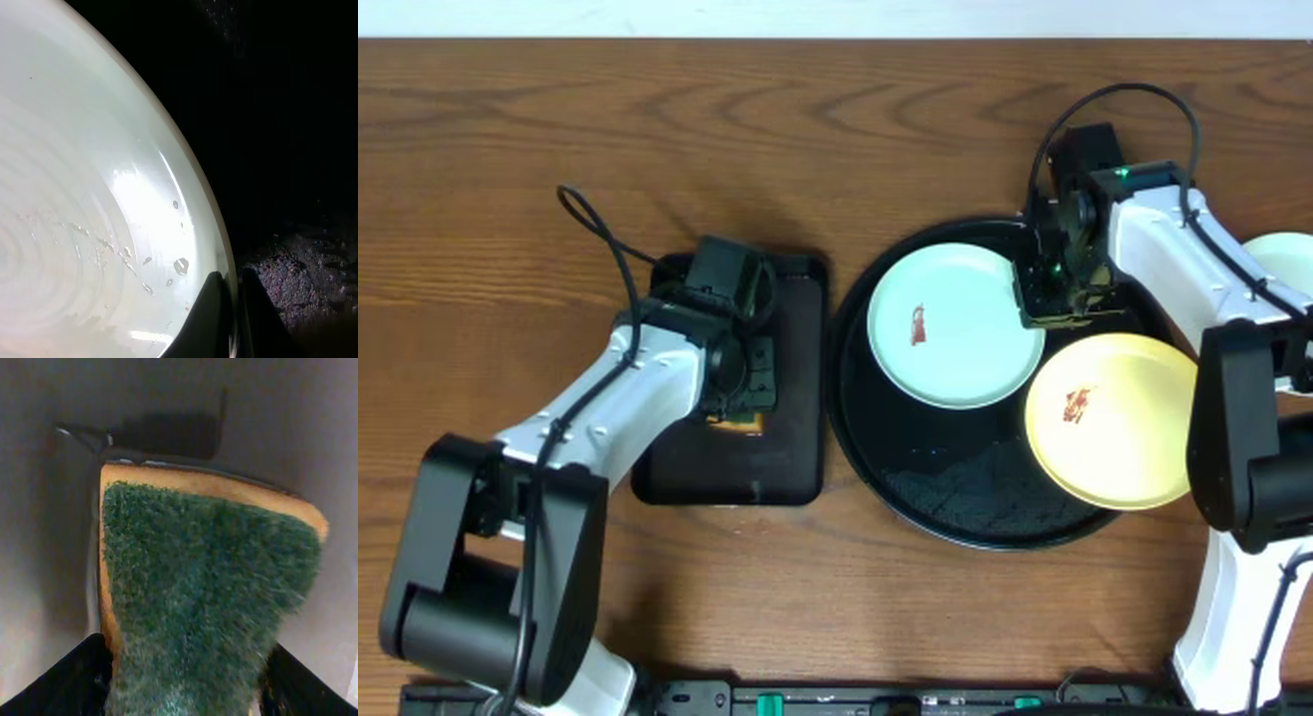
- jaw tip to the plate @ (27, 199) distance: 7.2 cm
